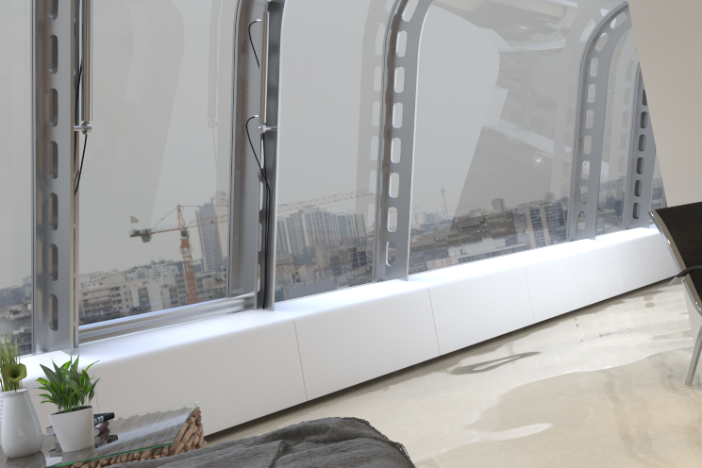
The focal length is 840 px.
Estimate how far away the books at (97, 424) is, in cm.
358.1
